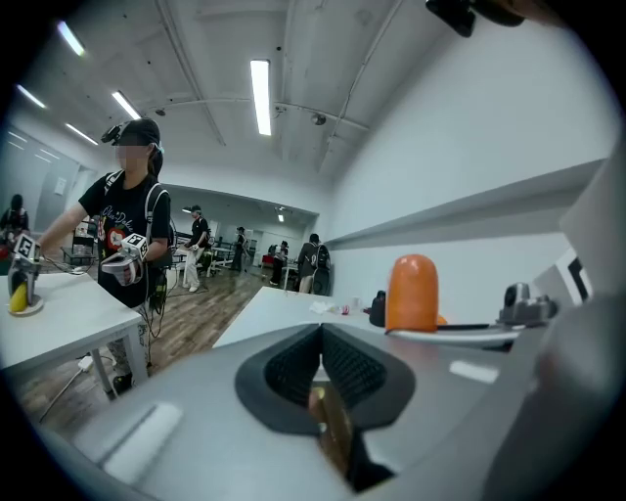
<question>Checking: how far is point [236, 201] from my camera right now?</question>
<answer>4.363 m.</answer>
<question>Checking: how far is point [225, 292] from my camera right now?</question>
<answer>2.563 m.</answer>
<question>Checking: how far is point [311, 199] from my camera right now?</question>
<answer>3.101 m.</answer>
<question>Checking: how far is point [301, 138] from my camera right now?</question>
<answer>2.313 m.</answer>
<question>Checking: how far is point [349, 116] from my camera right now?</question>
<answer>1.600 m.</answer>
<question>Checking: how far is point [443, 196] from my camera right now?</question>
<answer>0.625 m.</answer>
